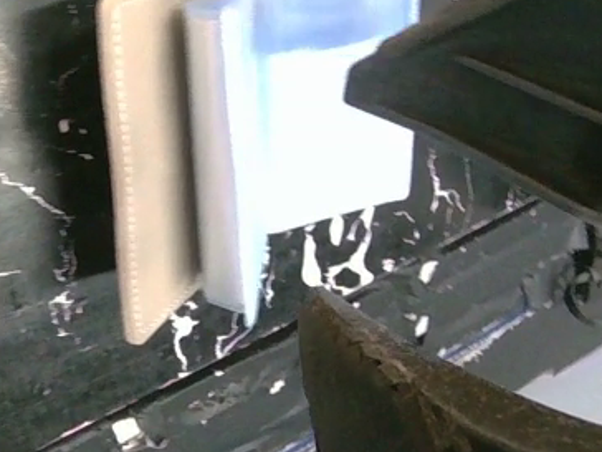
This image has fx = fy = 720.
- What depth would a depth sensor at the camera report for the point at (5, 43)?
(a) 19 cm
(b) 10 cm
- a
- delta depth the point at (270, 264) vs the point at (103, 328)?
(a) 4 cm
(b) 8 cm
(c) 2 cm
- a
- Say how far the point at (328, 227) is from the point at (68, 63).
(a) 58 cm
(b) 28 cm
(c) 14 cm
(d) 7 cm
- c
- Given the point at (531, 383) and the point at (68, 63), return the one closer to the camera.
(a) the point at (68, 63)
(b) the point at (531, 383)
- a
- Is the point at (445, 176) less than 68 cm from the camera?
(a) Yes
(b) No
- a
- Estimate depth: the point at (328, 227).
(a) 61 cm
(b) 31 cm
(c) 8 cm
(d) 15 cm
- b
